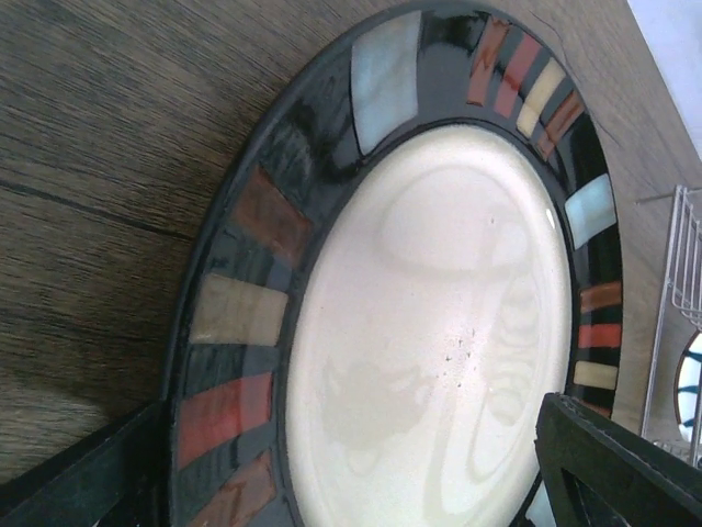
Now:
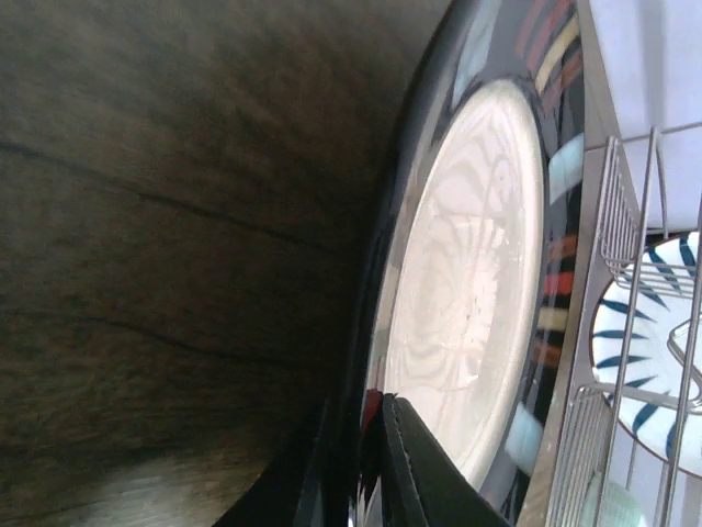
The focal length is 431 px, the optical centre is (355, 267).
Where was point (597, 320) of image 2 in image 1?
[682, 373]
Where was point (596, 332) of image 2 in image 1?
[682, 386]
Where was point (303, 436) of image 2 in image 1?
on the gripper
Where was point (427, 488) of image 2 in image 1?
on the gripper
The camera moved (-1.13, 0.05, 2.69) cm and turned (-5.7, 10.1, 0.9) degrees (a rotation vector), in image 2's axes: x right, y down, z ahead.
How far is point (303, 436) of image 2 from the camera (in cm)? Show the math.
In image 1: it moves with the camera, so can't triangulate
Depth ≈ 7.2 cm
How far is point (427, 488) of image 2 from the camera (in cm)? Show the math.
In image 1: it moves with the camera, so can't triangulate
Depth ≈ 5.7 cm
